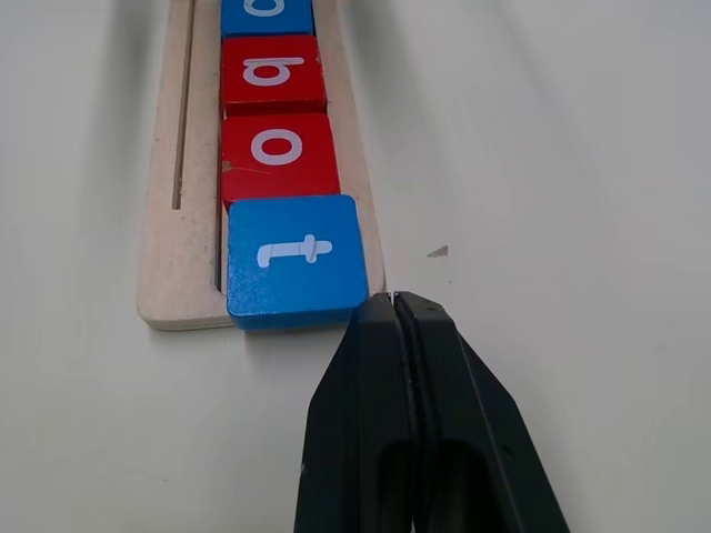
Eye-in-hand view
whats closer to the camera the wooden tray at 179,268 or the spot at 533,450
The spot at 533,450, by the look of it.
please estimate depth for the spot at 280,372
I'd say 4.1 in.
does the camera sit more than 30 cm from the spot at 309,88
no
